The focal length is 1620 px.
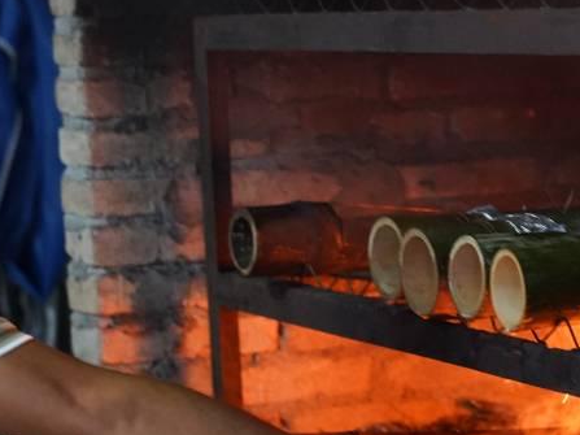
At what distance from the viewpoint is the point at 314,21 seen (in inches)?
105

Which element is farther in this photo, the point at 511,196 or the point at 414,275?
the point at 511,196

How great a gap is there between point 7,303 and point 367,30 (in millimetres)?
2505

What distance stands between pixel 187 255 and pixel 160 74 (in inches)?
15.1

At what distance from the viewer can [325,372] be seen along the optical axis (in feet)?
11.1

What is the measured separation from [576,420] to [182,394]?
1.36 metres

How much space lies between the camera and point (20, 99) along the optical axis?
4530mm

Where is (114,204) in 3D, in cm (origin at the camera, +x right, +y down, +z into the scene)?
(-36, -3, 335)

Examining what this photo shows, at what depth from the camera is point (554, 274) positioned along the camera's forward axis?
2.23 metres

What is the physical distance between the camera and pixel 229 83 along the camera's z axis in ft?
10.1

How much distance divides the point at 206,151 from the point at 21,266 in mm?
1835

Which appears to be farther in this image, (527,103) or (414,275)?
(527,103)

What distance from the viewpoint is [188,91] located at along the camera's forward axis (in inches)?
135

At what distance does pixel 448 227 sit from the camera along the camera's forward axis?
8.04 ft

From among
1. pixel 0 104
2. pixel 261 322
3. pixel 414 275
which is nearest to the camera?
pixel 414 275

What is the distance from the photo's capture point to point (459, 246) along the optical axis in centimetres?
235

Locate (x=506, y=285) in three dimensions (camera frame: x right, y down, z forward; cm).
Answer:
(30, 9, 228)

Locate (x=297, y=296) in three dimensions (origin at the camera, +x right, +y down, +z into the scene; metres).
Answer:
(0.01, 0.13, 2.72)

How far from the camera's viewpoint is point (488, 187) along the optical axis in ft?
11.2

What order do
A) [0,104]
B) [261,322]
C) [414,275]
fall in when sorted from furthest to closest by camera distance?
[0,104] > [261,322] > [414,275]

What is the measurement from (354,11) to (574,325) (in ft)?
2.18

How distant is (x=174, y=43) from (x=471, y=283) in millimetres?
1274
